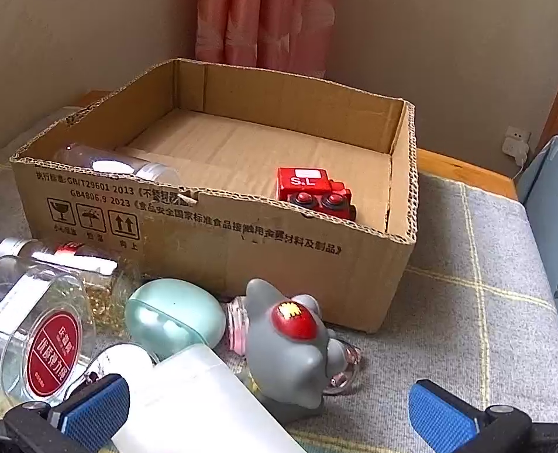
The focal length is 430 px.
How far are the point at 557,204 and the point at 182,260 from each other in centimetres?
103.5

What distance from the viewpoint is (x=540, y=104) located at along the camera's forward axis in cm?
120.7

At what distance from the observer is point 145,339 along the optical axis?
230mm

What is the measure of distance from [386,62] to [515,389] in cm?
125.5

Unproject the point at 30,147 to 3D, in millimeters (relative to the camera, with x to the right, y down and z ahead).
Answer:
(-166, -58, 256)

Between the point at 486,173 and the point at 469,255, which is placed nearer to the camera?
the point at 469,255

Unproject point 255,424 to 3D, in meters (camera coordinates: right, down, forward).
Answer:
(-0.010, 0.081, 0.167)

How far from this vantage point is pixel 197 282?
0.867 ft

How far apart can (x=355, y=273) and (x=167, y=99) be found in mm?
311

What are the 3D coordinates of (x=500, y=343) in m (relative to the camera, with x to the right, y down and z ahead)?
(0.155, 0.077, 0.266)

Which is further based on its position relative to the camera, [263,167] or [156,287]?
[263,167]

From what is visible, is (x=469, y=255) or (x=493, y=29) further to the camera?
(x=493, y=29)

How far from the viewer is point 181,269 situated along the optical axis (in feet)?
0.859

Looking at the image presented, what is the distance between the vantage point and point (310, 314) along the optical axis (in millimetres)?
182

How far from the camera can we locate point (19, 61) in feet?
1.338

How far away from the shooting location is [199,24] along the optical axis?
0.717m

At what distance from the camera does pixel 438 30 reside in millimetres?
1196

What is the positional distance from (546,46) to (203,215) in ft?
4.470

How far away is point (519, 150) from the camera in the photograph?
4.216 ft

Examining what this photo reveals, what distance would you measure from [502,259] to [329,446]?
0.239m

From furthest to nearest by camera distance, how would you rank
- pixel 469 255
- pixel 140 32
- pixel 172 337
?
pixel 140 32
pixel 469 255
pixel 172 337

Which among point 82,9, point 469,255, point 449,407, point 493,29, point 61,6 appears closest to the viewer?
point 449,407

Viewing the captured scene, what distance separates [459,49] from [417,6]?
0.186 metres
